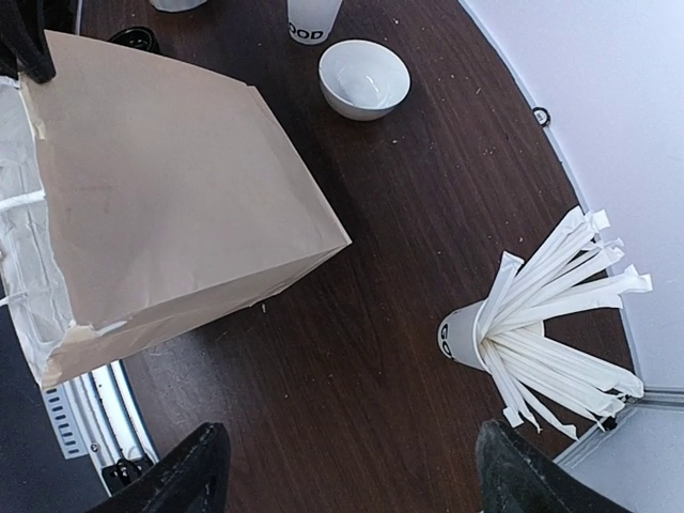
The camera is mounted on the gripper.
What is the distance between the camera and the spot at <407, 465> in inches? Leave out the unit.

15.1

Depth reading at the spot at <216, 451> in inches? Leave out the unit.

3.4

depth of the spot at <469, 82>
I need it in inches. Leave out the unit.

20.8

So how far away from us is the spot at <82, 73> in this picture in inches? Leave out the unit.

6.4

How far is the spot at <486, 379> from me, looking through this camera in inches? Leave out the unit.

16.7

what depth is the spot at <354, 218> at
I need it in inches. Leave out the unit.

17.2

